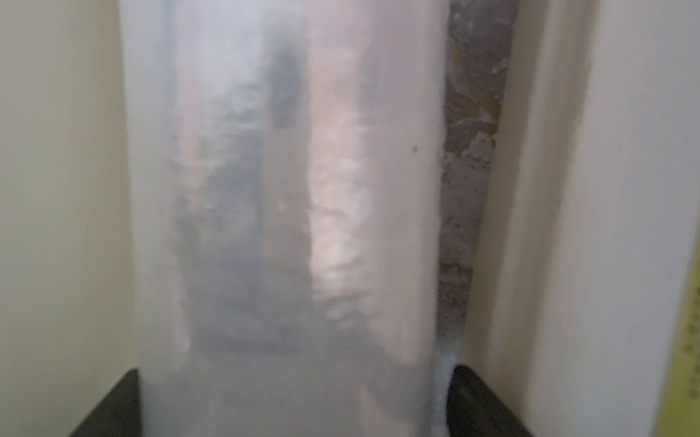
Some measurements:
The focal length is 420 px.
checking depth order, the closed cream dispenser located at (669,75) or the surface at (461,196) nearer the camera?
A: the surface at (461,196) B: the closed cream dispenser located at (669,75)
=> B: the closed cream dispenser located at (669,75)
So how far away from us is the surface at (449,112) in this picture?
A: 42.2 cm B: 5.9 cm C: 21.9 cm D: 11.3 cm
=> D: 11.3 cm
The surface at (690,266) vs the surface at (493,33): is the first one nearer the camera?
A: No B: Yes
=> B: Yes
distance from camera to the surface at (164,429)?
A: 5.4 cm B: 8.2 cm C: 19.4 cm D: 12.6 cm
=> B: 8.2 cm
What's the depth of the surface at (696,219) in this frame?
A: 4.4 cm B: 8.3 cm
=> B: 8.3 cm
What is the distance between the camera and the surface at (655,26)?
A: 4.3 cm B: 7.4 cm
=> B: 7.4 cm
